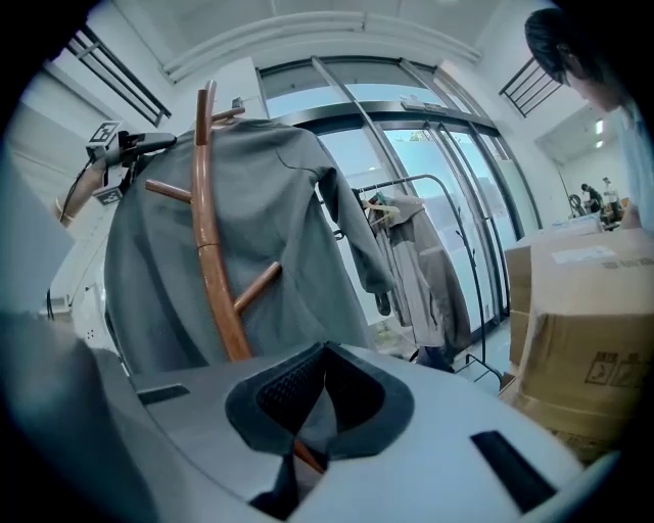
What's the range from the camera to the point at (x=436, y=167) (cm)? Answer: The estimated depth of the point at (x=436, y=167) from the camera is 122.7cm.
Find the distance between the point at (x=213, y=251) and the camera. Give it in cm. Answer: From the look of it, the point at (x=213, y=251) is 17.2cm from the camera.
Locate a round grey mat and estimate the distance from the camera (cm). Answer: The camera can't see the round grey mat from here.
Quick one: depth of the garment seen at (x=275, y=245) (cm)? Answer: The garment seen at (x=275, y=245) lies at roughly 23.5cm from the camera.
